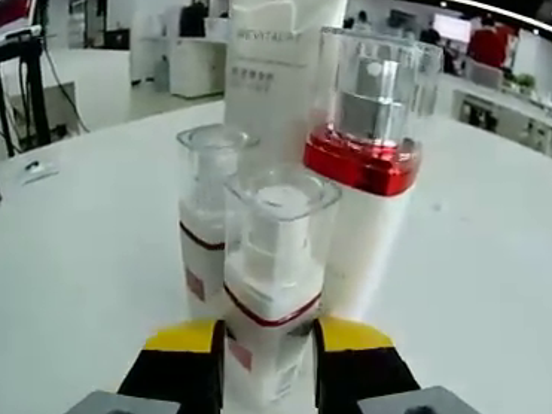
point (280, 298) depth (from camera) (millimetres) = 90
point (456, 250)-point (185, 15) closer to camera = point (456, 250)
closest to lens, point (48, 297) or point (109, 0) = point (48, 297)
